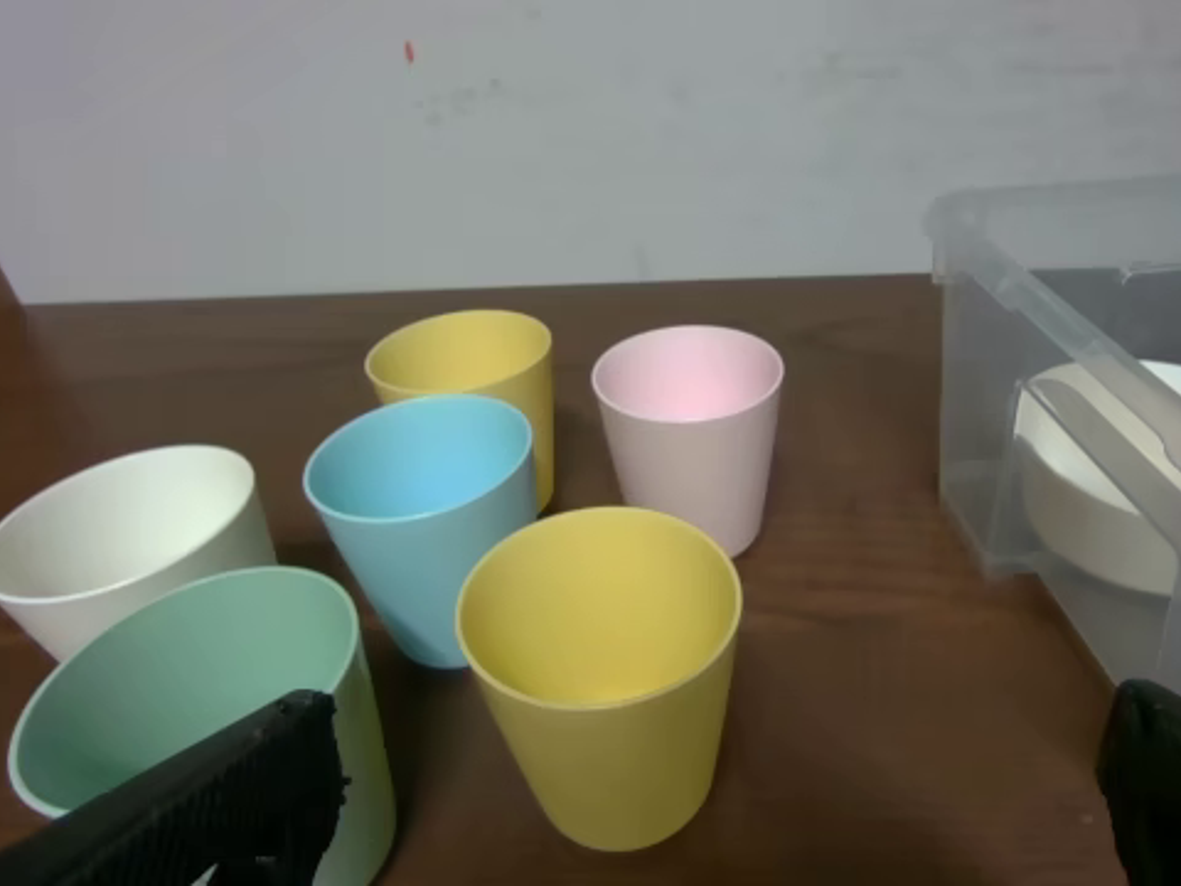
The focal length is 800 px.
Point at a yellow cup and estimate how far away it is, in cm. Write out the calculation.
Position in the image: (604, 594)
Edges: (551, 517), (696, 808)
Size in the image = √((696 − 551)² + (808 − 517)²) = 325 px
Real size ≈ 9.7 cm
Depth = focal length × real size / size in the image = 800 × 9.7 / 325 = 23.9 cm
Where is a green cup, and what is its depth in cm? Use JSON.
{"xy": [247, 638], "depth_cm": 23.3}
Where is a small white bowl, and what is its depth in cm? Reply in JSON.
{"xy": [1096, 530], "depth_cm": 26.3}
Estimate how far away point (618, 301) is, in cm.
57.1
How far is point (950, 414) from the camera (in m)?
0.334
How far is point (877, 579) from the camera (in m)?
0.334
